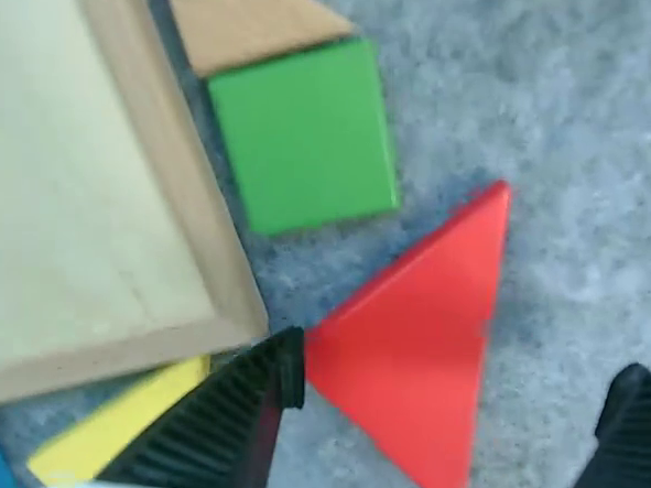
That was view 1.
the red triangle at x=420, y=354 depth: 116 millimetres
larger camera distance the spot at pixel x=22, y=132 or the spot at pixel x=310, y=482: The spot at pixel x=310, y=482
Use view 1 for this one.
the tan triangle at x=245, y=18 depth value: 100 millimetres
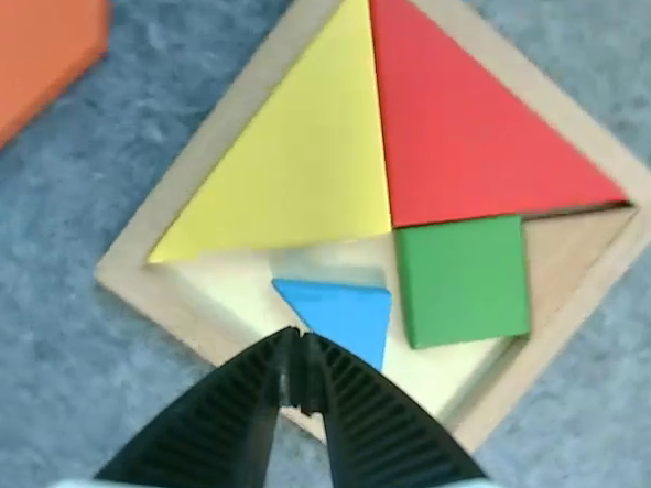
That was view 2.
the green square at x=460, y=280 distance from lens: 140 millimetres
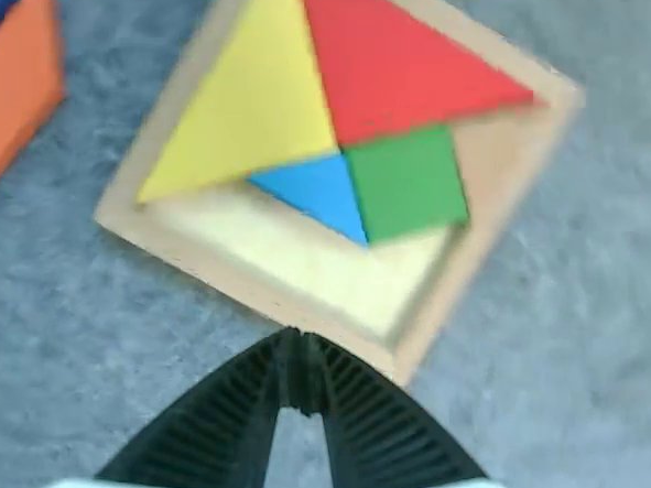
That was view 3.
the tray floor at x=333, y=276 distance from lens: 175 millimetres
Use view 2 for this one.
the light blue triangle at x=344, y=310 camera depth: 144 millimetres
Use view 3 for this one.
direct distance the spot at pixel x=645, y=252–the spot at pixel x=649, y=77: 62 millimetres
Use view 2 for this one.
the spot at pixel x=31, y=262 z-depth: 145 millimetres
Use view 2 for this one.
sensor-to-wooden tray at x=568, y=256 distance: 142 millimetres
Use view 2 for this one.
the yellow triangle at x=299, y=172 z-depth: 135 millimetres
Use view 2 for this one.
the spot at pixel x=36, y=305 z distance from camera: 146 millimetres
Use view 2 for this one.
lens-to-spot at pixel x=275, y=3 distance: 138 millimetres
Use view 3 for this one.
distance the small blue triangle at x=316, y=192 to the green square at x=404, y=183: 30 millimetres
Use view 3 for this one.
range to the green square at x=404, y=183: 165 millimetres
